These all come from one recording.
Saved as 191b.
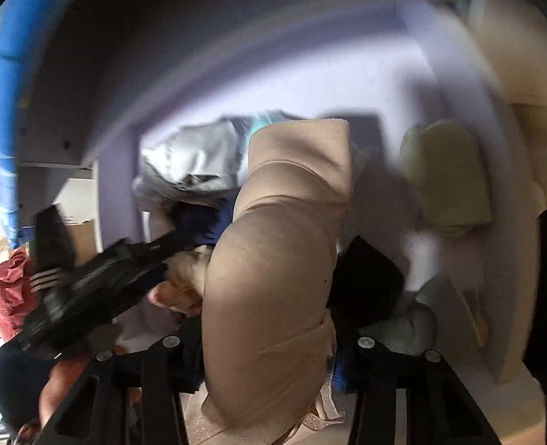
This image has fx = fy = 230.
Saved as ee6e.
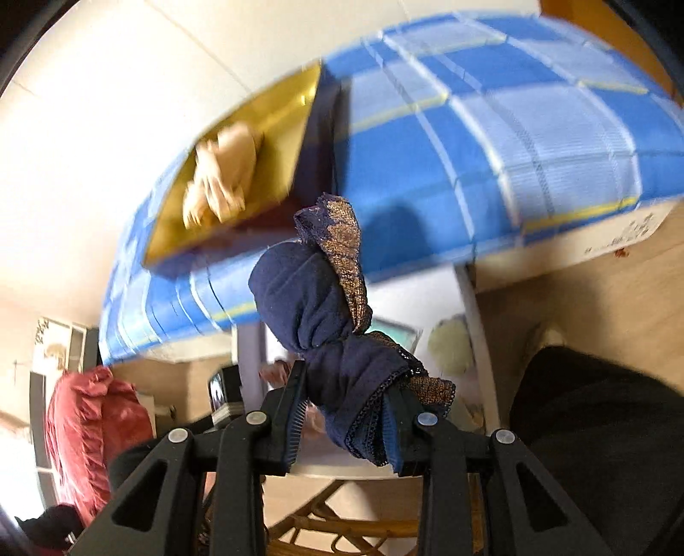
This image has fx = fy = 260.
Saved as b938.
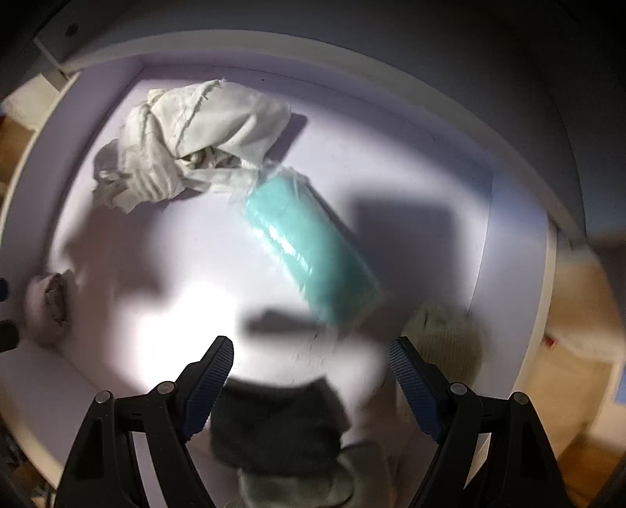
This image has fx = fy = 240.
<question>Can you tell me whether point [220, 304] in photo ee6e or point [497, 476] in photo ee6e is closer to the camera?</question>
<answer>point [497, 476] in photo ee6e</answer>
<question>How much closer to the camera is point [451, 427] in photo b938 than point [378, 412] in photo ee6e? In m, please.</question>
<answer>0.043</answer>
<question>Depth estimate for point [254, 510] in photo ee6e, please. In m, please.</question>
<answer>0.044</answer>
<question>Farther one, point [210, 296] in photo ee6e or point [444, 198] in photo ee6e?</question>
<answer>point [210, 296] in photo ee6e</answer>
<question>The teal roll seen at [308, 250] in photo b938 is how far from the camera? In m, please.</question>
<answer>0.140</answer>
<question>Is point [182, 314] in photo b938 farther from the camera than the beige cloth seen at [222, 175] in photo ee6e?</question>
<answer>No.</answer>
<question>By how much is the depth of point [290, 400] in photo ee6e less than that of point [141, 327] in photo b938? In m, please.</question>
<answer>0.069</answer>
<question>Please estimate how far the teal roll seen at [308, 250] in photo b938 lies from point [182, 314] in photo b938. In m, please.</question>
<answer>0.101</answer>
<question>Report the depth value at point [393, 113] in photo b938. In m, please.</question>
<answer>0.164</answer>
